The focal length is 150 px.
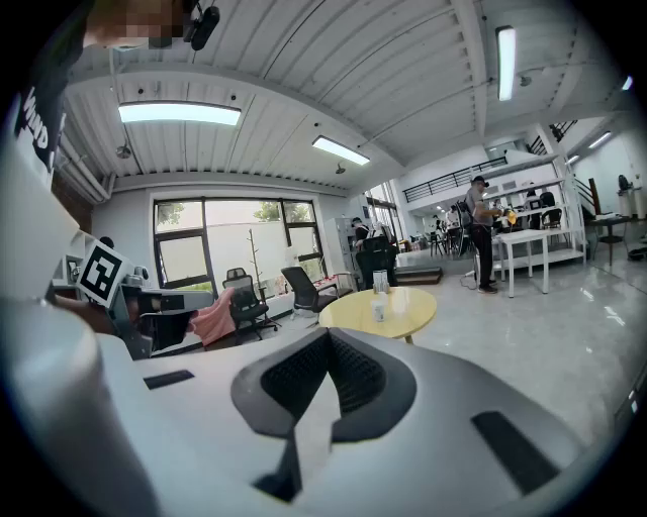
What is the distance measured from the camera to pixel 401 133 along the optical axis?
2.25 m

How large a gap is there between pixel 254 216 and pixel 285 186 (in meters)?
0.98

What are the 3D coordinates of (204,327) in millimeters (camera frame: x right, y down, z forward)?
(-1562, 942, 1503)

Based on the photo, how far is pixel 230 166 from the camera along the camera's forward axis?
228.9 cm

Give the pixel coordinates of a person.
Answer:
[482, 232]

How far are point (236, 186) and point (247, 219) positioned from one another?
0.74 meters

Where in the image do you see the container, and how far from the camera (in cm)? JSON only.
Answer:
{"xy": [377, 309], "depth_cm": 59.2}

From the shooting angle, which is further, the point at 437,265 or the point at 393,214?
the point at 393,214

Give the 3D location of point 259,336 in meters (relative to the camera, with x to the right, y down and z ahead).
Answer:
(-1.062, 1.290, 2.063)

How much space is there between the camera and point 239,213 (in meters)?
2.94

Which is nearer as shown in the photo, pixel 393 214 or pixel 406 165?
pixel 406 165

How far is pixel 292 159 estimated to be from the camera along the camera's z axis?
2.60 meters

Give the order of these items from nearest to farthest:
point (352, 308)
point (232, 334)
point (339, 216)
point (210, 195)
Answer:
point (352, 308)
point (232, 334)
point (210, 195)
point (339, 216)

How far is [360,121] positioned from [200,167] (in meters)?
2.78

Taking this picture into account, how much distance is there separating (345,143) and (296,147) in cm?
88.5

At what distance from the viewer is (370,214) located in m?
5.28

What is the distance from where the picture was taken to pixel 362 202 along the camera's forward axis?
526.3cm

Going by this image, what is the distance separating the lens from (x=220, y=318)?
1.65 metres

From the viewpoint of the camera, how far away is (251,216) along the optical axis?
10.171ft
